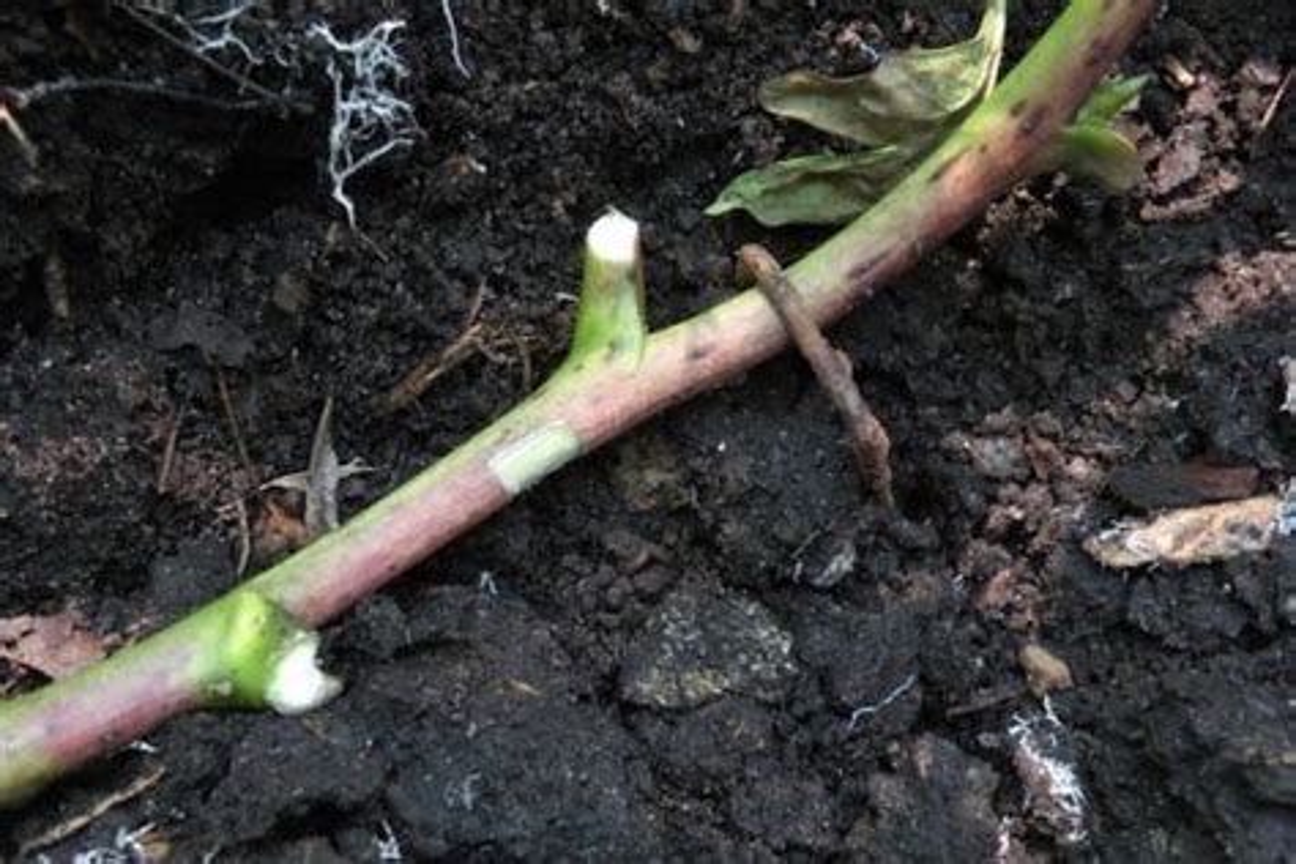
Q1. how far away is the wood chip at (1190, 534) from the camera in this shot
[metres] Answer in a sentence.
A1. The estimated depth of the wood chip at (1190, 534) from the camera is 0.349 meters.

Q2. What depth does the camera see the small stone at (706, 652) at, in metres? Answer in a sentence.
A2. As far as I can tell, the small stone at (706, 652) is 0.342 meters from the camera.

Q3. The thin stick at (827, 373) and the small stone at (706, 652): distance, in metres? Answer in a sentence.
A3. The direct distance between the thin stick at (827, 373) and the small stone at (706, 652) works out to 0.041 meters.

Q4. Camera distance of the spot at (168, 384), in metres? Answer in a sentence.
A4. The camera depth at the spot at (168, 384) is 0.355 meters.

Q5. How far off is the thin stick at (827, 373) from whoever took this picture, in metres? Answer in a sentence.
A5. Measured from the camera, the thin stick at (827, 373) is 0.353 meters away.

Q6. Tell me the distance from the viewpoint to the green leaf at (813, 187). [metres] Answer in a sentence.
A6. Relative to the camera, the green leaf at (813, 187) sits at a depth of 0.367 meters.

